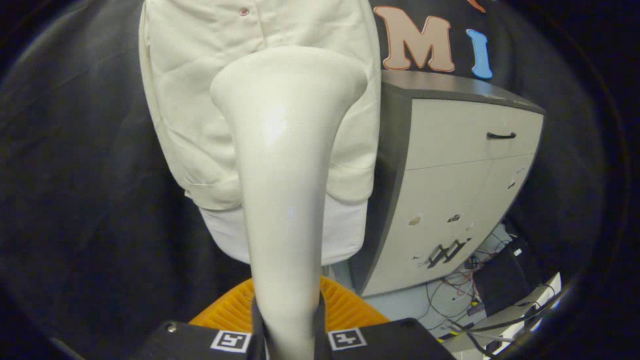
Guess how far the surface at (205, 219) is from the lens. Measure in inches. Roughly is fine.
I'd estimate 15 in.

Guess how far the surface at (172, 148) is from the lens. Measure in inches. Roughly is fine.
I'd estimate 12 in.

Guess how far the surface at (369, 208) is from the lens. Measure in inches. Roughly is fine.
I'd estimate 21 in.

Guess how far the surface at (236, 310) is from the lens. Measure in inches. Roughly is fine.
I'd estimate 3 in.

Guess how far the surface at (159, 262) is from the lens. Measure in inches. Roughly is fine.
I'd estimate 16 in.

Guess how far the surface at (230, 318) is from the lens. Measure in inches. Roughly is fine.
I'd estimate 3 in.

